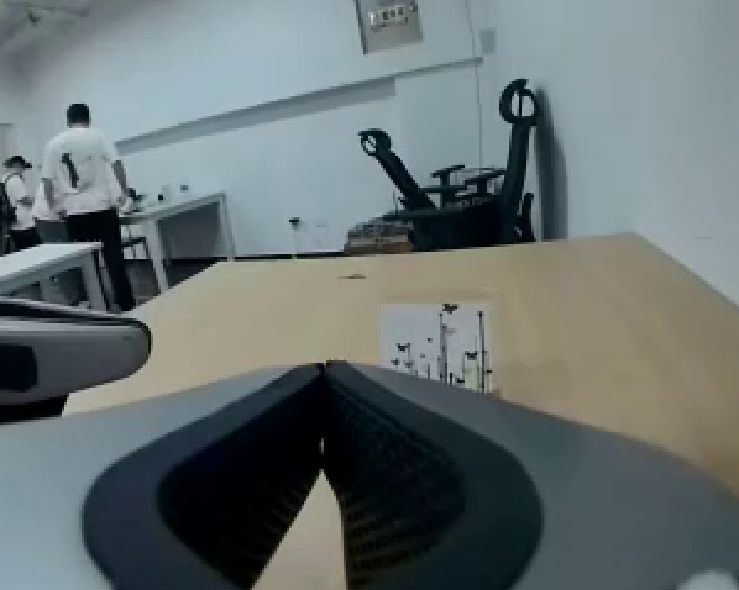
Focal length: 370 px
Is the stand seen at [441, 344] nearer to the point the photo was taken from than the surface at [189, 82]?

Yes.

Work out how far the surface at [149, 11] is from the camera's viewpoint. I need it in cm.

244.2 cm.

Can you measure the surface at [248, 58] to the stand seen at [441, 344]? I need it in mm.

3108 mm.

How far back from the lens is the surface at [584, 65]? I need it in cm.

74.7 cm.

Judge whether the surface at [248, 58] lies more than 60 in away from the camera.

Yes.

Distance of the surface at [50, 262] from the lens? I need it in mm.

1216 mm.

